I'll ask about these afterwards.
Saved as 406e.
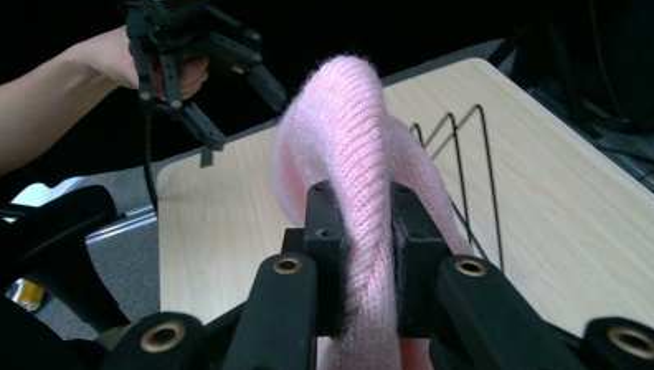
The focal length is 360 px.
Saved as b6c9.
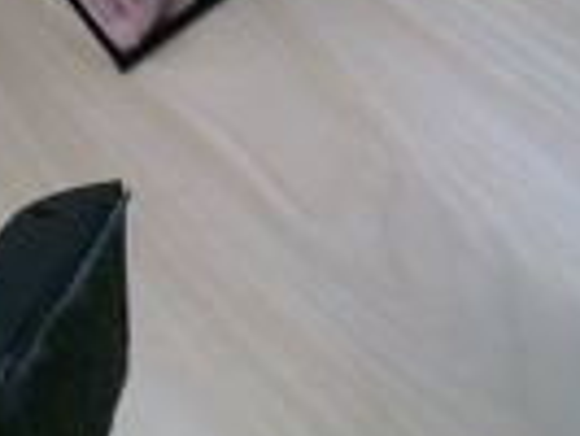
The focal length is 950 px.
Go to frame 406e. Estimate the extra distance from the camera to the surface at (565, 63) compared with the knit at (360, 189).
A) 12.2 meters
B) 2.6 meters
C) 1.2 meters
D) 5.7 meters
C) 1.2 meters

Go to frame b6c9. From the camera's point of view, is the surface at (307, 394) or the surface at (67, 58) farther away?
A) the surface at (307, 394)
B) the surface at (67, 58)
B) the surface at (67, 58)

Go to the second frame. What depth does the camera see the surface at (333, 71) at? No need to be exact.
0.3 meters.

